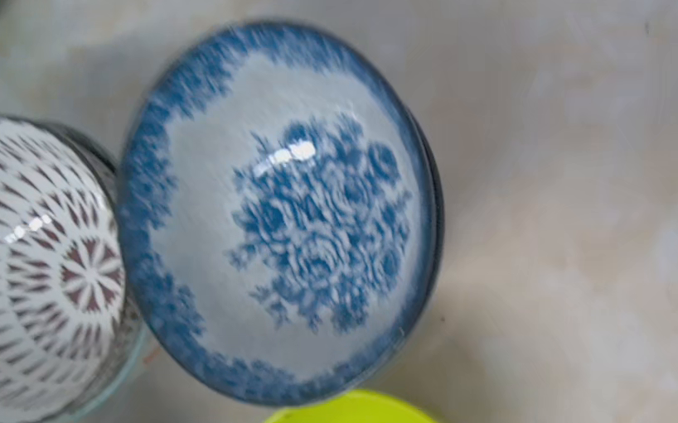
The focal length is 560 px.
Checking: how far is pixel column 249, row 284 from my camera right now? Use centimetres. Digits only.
23.4
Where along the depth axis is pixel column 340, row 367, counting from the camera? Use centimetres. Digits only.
18.8
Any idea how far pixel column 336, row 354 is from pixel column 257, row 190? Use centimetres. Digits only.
7.4
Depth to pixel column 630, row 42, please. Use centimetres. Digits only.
21.1
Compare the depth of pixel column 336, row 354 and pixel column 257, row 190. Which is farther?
pixel column 257, row 190
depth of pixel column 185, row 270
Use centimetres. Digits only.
22.5
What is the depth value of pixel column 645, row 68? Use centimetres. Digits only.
20.7
